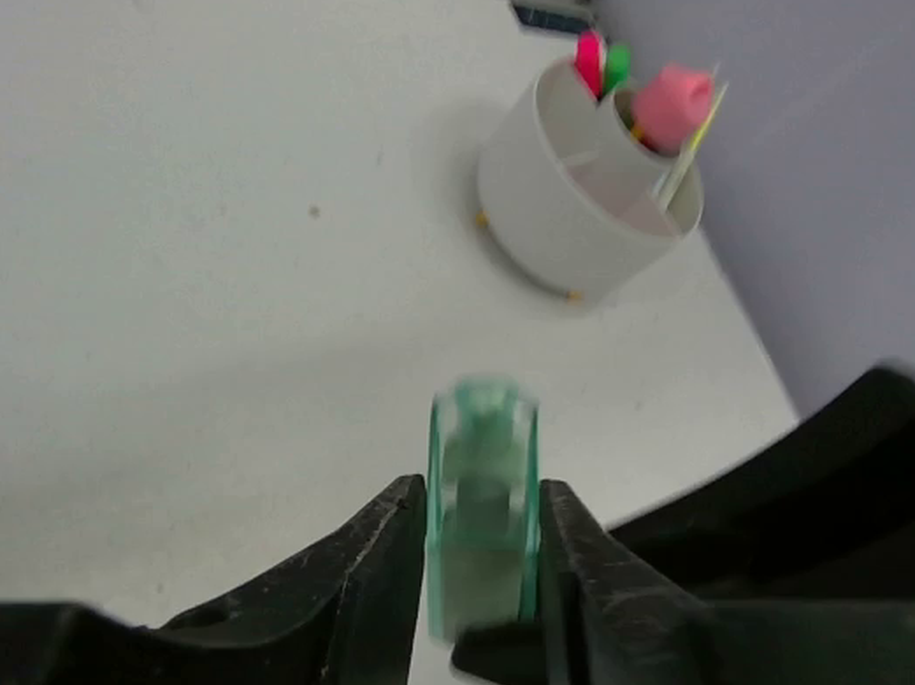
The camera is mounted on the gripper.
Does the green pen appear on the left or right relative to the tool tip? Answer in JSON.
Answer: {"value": "right"}
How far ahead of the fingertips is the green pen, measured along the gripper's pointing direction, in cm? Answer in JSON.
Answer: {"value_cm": 39.6}
